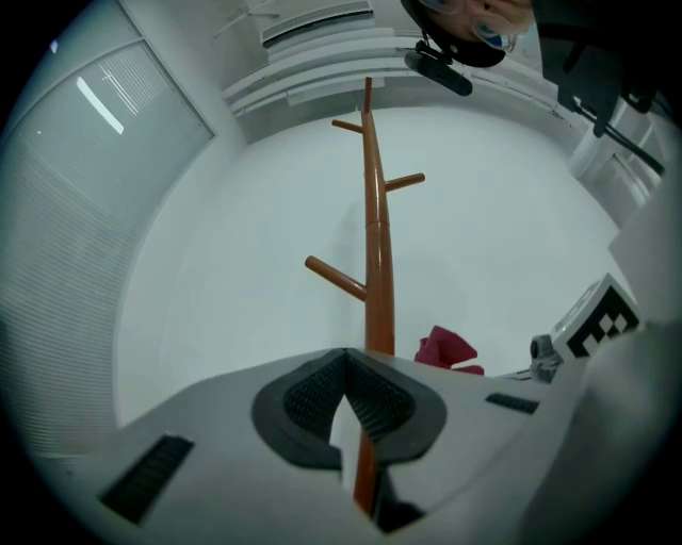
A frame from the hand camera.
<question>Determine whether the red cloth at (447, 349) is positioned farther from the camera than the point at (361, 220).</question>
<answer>No.</answer>
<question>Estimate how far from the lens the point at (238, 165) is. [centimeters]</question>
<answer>98 cm.</answer>
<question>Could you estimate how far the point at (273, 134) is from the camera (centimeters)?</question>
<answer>106 cm.</answer>
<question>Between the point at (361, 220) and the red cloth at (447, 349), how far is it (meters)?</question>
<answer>0.49 m.</answer>
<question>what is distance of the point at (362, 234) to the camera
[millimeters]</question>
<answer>519 mm.</answer>
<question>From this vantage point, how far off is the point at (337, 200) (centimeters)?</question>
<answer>60 cm.</answer>
